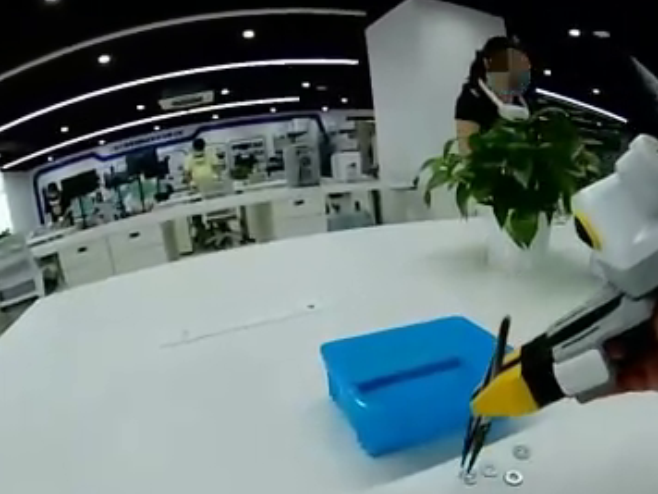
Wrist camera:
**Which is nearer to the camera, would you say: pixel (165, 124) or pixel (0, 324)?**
Pixel (0, 324) is closer to the camera.

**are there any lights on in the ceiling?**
yes, there are lights on in the ceiling.

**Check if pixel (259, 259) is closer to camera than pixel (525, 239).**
No.

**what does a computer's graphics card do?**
it handles drawing the images and video that show up on the screen.

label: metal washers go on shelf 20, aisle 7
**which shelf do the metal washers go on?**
the metal washers go on shelf 20.

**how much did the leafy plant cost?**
can't tell from the photo

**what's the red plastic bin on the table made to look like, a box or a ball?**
the bin is actually blue, not red, and it's shaped like a box.

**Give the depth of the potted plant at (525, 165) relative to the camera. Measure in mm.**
Roughly 626 millimetres from the viewpoint.

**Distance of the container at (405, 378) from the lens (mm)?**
Roughly 379 millimetres.

